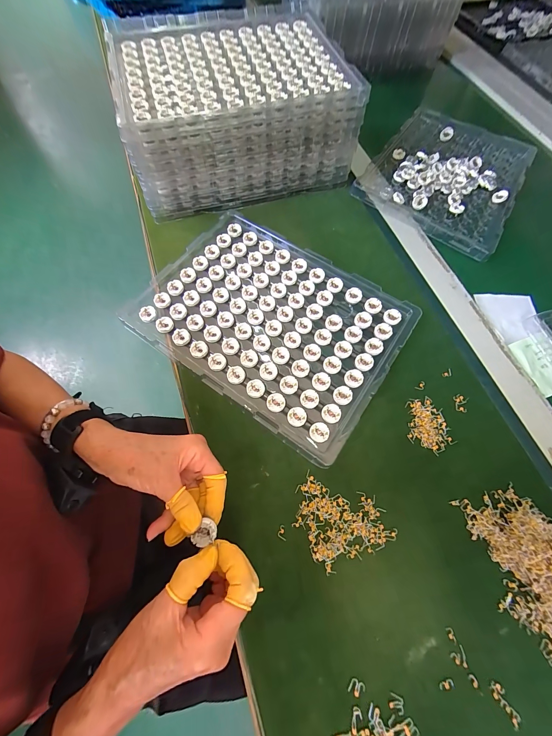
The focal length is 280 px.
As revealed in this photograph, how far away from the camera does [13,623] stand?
0.203 m

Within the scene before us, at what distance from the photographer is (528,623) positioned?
273 mm

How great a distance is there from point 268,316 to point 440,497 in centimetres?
30.5

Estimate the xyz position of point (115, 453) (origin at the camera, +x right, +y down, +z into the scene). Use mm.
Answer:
(-144, 77, 247)

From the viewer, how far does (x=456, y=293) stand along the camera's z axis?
0.426 meters

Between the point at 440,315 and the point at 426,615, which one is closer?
the point at 426,615

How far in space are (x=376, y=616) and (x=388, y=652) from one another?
0.095ft

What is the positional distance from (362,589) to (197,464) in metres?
0.210

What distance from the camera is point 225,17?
0.465 meters

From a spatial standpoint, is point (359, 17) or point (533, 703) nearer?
point (533, 703)

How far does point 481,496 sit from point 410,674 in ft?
0.608

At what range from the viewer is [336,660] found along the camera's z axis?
262 millimetres

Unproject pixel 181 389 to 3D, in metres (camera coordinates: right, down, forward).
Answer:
(-0.124, 0.028, 0.363)

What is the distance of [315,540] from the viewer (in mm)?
298

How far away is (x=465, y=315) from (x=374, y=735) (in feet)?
1.549

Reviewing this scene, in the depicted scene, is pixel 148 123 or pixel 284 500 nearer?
pixel 284 500

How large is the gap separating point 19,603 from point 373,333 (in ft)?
1.432

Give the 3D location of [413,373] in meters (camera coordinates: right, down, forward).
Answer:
(0.182, 0.007, 0.369)

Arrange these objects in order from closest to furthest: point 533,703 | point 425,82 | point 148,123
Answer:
1. point 533,703
2. point 148,123
3. point 425,82

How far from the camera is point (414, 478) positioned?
12.77 inches

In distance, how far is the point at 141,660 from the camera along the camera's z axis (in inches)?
7.58

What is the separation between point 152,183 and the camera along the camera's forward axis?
0.412 metres

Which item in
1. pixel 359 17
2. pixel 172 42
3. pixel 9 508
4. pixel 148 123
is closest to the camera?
pixel 9 508
